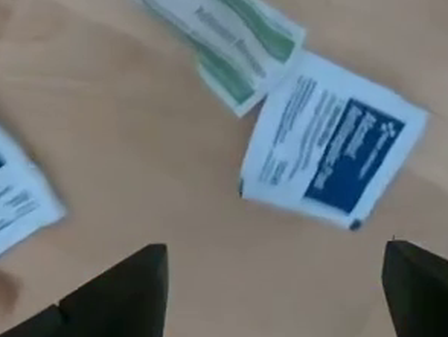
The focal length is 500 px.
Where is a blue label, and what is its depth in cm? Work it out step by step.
Position in the image: (329, 153)
Edge pixels: (332, 206), (377, 111)
Size in pixels = √((377 - 332)² + (206 - 111)²) = 105 px
Actual size ≈ 3.4 cm
Distance from the camera = focal length × actual size / size in pixels = 500 × 3.4 / 105 = 16.2 cm
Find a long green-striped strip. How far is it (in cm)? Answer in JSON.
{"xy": [195, 6], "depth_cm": 13.6}
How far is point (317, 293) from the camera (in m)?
0.179
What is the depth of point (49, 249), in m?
0.171
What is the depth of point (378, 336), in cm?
18.6
